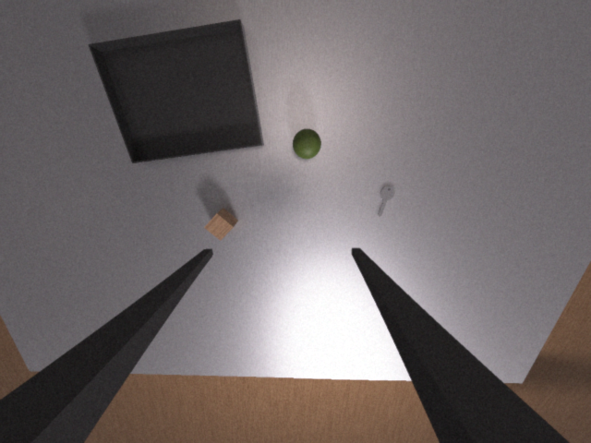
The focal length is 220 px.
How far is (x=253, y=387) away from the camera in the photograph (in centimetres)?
166.3

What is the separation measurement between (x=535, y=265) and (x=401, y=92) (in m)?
0.394

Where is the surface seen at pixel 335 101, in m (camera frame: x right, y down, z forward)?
(0.056, -0.167, 0.301)

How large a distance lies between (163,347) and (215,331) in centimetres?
12.0

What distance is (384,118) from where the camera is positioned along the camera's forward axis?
309 mm

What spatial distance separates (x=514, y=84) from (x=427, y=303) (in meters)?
0.367

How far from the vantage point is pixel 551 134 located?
1.040 ft

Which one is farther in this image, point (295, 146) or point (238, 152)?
point (238, 152)

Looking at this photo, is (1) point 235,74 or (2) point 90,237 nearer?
(1) point 235,74

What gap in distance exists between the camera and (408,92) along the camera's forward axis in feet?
0.979

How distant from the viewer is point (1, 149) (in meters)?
0.321

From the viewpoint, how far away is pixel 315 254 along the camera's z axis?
381mm

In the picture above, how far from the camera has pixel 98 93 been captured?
29.7 cm

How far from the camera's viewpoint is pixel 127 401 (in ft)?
5.610

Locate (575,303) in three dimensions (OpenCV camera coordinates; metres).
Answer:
(1.824, 0.532, 1.412)

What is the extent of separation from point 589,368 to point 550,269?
2.339 metres

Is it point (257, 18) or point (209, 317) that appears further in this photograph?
point (209, 317)
